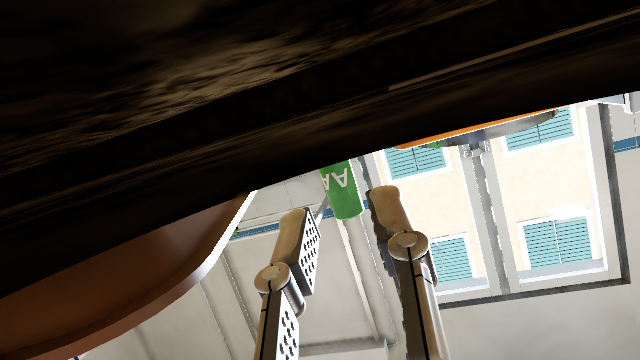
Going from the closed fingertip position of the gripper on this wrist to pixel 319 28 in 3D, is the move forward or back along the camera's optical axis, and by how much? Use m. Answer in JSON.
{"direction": "forward", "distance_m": 0.027}

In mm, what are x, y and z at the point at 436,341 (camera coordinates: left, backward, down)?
(-24, -71, 33)

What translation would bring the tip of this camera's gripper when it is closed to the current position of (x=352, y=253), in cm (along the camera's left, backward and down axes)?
(-20.2, -208.4, 45.4)

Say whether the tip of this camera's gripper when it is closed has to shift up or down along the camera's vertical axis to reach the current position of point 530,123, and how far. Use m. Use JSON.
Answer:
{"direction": "up", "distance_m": 0.042}

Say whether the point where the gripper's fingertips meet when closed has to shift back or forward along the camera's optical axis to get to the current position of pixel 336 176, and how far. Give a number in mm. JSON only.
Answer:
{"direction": "forward", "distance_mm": 21}

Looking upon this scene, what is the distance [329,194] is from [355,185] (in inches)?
0.48

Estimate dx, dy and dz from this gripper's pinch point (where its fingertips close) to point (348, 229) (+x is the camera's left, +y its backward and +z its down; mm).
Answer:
(-175, -2081, 299)

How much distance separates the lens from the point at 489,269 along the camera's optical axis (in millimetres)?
2110

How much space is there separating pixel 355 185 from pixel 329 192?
12 millimetres

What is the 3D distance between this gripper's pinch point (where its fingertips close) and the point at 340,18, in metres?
0.09

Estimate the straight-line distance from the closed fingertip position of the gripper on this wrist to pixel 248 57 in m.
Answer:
0.10

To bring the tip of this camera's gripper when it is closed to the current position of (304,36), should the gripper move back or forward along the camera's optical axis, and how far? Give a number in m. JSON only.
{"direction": "forward", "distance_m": 0.033}

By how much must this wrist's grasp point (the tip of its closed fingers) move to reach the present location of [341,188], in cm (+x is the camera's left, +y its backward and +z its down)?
(-0.1, -2.2, -1.7)

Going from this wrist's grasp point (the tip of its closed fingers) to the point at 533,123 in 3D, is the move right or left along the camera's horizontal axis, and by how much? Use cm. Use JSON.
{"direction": "right", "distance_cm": 7.2}

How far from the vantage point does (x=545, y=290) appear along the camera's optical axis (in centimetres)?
211.0

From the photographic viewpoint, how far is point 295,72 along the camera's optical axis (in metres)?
0.30

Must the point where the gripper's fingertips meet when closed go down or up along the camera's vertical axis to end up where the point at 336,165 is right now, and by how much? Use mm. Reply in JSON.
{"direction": "up", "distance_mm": 27}

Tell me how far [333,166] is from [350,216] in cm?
2.4

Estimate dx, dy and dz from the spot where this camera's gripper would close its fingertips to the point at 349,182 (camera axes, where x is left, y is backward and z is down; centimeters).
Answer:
(-0.4, -2.2, -2.0)

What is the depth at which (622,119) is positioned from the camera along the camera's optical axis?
1738 millimetres
